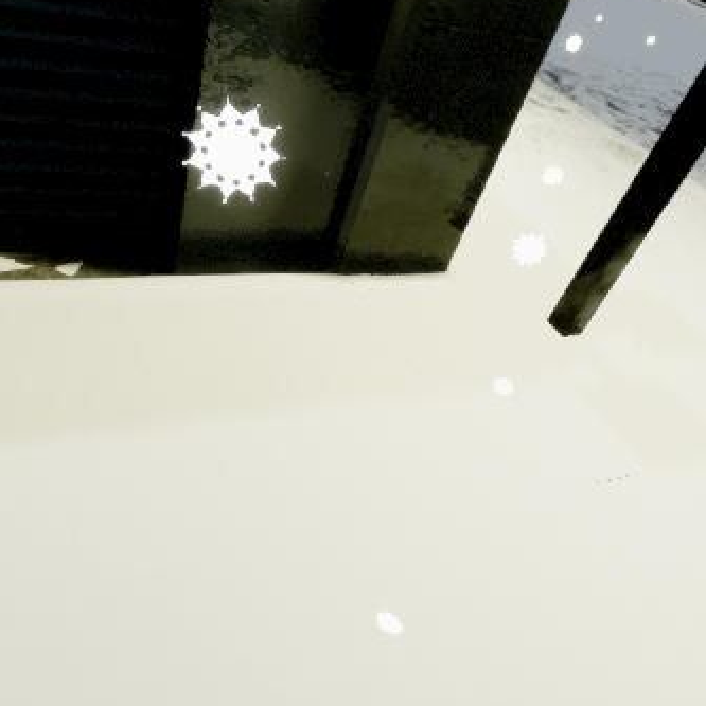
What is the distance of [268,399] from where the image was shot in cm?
349

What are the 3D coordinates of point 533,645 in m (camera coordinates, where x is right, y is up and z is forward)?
(0.74, -1.23, 2.79)

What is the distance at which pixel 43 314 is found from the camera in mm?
3502

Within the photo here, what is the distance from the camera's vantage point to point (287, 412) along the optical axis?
346 cm

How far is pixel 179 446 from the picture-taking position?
306 centimetres

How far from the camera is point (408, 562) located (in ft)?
9.63

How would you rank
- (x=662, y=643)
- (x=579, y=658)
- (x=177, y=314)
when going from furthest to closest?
(x=177, y=314) > (x=662, y=643) > (x=579, y=658)

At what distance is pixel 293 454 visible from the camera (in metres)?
3.23

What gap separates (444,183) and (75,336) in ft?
8.21

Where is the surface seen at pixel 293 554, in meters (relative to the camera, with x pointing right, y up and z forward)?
(-0.26, -0.86, 2.77)

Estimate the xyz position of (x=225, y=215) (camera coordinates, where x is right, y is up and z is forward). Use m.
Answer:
(-0.80, 0.82, 4.22)

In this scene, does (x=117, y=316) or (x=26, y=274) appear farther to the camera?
(x=26, y=274)

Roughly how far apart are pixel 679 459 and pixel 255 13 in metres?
3.37

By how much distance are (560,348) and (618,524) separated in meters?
1.52

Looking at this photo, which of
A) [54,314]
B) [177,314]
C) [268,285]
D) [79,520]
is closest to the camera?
[79,520]

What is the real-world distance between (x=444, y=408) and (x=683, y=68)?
14.5 meters

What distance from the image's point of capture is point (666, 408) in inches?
181

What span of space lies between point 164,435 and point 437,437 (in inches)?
57.1

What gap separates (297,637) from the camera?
8.09 ft

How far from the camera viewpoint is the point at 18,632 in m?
2.14

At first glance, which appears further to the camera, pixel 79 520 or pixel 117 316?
pixel 117 316

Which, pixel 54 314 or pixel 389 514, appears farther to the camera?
pixel 54 314

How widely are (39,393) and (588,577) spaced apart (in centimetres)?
271
